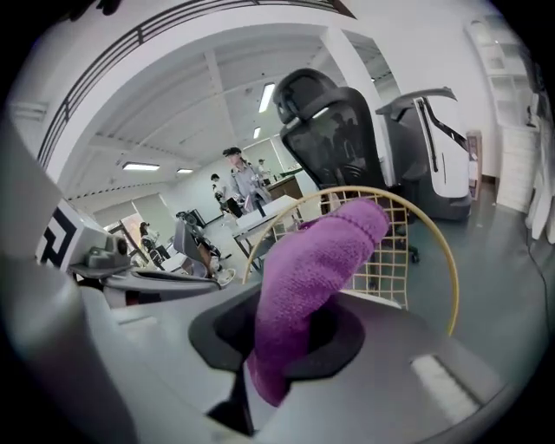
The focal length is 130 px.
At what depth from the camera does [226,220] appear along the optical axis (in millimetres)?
1115

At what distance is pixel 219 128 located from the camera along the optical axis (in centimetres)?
309.4

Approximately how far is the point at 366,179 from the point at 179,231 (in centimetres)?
121.3

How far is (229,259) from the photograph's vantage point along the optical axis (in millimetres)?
2291

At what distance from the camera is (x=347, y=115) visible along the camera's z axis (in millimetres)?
303

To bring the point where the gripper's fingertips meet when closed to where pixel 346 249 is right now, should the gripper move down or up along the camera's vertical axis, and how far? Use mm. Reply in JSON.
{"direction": "up", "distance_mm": 38}

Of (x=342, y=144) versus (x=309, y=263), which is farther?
(x=342, y=144)

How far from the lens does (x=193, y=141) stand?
3.001m

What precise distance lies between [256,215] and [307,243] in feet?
4.238

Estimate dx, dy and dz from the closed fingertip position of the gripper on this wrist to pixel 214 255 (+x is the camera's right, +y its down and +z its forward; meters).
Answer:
(-1.087, 0.558, 1.911)

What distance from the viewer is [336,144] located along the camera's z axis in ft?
1.424

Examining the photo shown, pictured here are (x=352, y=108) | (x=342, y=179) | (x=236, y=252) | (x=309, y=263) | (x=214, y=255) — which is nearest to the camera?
(x=309, y=263)

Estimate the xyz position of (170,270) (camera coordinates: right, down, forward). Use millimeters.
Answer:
(-1160, 543, 1094)

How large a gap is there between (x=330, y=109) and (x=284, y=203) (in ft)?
3.278

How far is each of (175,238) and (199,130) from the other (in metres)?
3.213

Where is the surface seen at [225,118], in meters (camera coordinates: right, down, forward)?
(-1.403, -2.579, 2.713)

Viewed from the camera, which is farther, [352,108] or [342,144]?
[342,144]

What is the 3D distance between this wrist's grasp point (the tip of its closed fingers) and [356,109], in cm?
45.1

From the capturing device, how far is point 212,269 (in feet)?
5.780

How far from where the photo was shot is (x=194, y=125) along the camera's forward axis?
7.652 ft

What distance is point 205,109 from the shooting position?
6.621 feet

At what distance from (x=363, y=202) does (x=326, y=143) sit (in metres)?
0.508

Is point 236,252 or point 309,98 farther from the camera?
point 236,252

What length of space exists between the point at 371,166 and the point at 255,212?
1.228 meters

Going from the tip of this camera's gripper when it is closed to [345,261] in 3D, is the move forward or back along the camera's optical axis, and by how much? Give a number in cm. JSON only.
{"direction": "back", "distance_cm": 5.0}

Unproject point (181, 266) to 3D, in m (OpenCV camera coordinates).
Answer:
(-0.985, 0.479, 1.088)

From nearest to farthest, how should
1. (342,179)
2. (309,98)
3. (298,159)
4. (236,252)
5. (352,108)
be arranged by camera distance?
(352,108)
(309,98)
(342,179)
(298,159)
(236,252)
